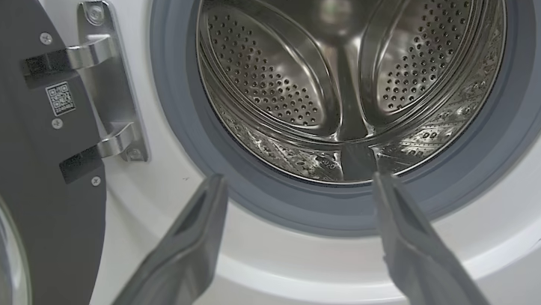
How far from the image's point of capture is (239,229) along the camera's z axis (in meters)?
0.402

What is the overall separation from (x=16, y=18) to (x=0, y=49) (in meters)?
0.022

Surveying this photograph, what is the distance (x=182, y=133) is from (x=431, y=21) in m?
0.516

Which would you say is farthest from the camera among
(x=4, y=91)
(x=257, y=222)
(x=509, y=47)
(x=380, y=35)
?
(x=380, y=35)

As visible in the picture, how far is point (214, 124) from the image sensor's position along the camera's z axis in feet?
1.267

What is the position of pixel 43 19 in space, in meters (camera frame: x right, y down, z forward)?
(-0.147, -0.086, 0.256)

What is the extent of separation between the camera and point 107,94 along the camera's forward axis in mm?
332

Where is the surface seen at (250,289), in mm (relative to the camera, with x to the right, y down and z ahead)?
(-22, 154, 416)

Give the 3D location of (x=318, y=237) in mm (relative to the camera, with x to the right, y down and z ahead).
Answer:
(52, 93, 397)

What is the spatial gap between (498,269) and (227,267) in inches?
11.43

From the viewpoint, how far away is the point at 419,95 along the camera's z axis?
27.80 inches

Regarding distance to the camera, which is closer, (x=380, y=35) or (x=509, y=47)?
(x=509, y=47)

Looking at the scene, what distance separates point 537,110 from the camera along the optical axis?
0.295 m

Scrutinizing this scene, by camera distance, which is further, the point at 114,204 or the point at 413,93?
the point at 413,93

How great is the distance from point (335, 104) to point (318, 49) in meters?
0.115

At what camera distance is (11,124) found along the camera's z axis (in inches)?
9.83

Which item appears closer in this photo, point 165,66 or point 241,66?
point 165,66

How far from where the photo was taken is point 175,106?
33.9 cm

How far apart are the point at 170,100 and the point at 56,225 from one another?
0.431 ft

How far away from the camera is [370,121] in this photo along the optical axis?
0.737 meters

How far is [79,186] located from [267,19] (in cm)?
46.4

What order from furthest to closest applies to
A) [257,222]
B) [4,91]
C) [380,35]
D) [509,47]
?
1. [380,35]
2. [257,222]
3. [509,47]
4. [4,91]

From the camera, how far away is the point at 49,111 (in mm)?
270
